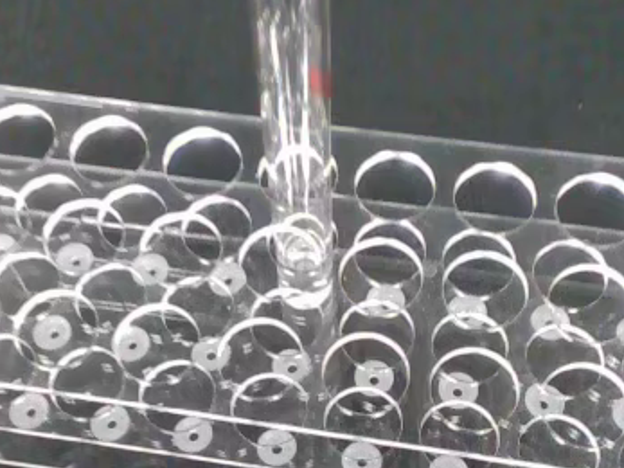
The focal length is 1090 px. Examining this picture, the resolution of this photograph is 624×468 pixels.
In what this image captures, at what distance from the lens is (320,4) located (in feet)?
0.70

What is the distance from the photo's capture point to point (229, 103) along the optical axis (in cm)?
36.6

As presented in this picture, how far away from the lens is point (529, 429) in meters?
0.29

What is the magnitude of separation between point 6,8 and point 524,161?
8.28 inches

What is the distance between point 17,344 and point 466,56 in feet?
0.58

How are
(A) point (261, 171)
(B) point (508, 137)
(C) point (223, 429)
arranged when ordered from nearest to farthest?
(A) point (261, 171) → (C) point (223, 429) → (B) point (508, 137)

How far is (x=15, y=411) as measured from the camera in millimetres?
307

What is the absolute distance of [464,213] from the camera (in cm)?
26.7

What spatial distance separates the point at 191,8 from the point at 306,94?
0.540 ft

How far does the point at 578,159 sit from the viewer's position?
0.871ft

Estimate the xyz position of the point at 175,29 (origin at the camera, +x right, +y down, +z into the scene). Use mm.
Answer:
(-47, -70, 383)

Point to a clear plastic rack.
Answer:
[85,393]

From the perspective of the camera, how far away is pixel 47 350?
0.30 meters

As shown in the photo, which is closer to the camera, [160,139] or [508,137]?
[160,139]

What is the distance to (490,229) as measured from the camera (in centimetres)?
27.2

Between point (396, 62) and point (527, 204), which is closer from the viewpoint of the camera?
point (527, 204)

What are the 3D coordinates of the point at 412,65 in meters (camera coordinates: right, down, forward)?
(0.034, -0.056, 0.371)

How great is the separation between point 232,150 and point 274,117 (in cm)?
4.6
